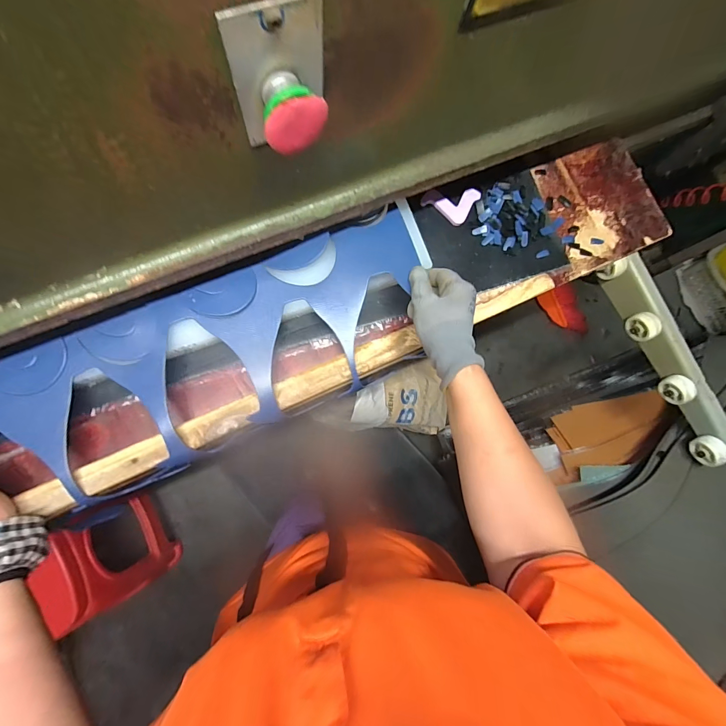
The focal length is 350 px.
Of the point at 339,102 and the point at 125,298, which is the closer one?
the point at 339,102

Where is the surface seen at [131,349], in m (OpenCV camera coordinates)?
(-0.258, -0.015, 0.393)

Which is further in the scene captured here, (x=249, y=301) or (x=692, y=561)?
(x=692, y=561)

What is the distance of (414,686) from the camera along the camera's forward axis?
0.637 feet

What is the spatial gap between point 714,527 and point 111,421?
884mm

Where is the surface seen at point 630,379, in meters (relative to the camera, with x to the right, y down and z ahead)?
(0.693, 0.042, 0.912)

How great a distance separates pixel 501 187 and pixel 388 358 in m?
0.301

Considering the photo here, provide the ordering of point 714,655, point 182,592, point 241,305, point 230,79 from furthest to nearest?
point 182,592 > point 714,655 > point 241,305 > point 230,79

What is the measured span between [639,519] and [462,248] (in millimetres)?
503

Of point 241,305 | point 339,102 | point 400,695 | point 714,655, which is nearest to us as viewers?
point 400,695

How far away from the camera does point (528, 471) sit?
1.087ft

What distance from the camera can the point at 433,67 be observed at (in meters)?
0.280

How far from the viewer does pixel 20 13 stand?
0.506ft

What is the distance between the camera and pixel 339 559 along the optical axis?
1.375ft

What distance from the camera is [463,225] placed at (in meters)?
0.493

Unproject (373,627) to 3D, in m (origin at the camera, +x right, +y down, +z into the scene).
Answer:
(0.007, 0.171, 0.228)

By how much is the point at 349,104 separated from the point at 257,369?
10.75 inches

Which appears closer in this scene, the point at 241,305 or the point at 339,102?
the point at 339,102

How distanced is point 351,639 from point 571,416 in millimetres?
671

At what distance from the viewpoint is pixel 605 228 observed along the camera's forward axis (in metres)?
0.522

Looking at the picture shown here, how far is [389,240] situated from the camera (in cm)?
43.7

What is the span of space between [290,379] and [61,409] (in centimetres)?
24.1

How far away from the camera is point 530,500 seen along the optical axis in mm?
323
